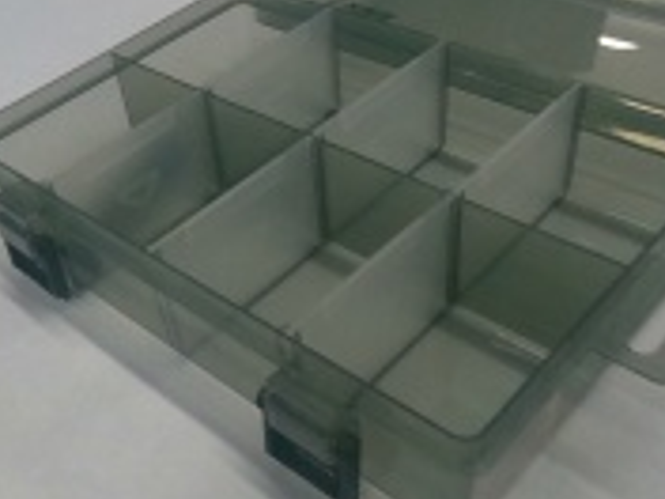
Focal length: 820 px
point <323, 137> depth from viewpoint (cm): 24.2
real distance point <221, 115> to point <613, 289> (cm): 13.7
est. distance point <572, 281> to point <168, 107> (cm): 13.3
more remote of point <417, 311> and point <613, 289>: point <417, 311>
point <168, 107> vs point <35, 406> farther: point <168, 107>
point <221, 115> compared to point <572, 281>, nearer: point <572, 281>
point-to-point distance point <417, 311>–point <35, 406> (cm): 11.0
